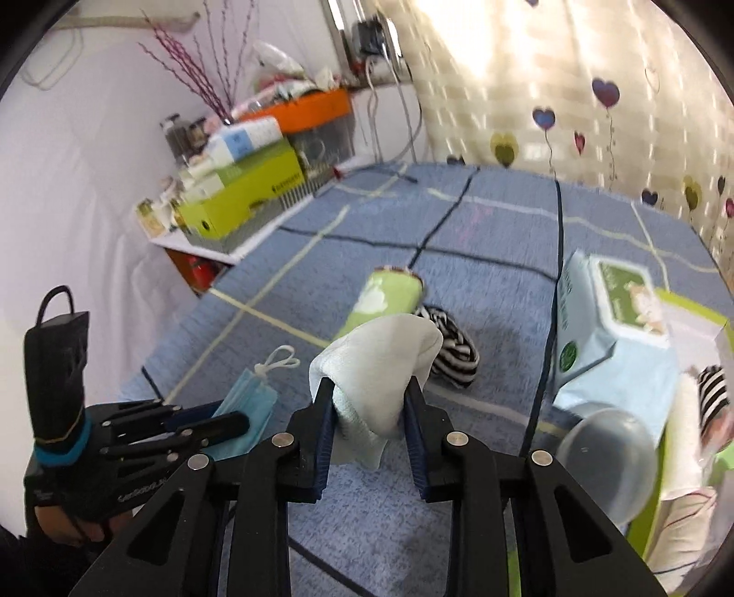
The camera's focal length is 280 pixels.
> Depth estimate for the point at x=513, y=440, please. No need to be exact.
around 16 cm
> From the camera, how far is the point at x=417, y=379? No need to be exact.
around 12 cm
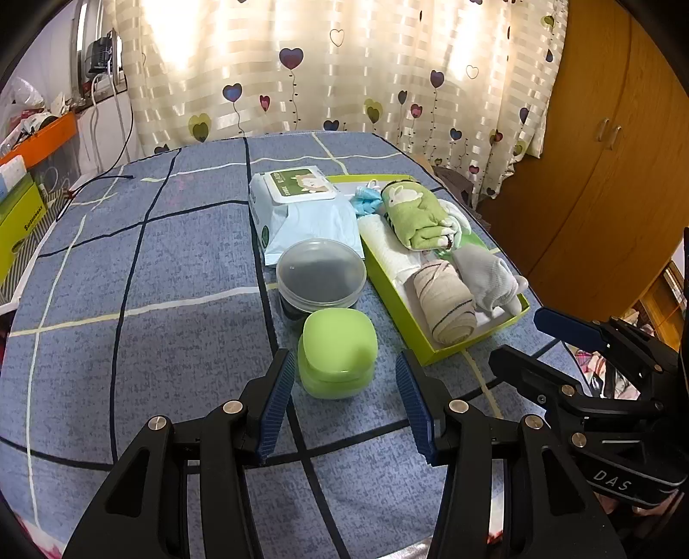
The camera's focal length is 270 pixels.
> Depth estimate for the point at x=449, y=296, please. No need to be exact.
around 22 cm
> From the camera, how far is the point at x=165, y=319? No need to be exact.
around 21 cm
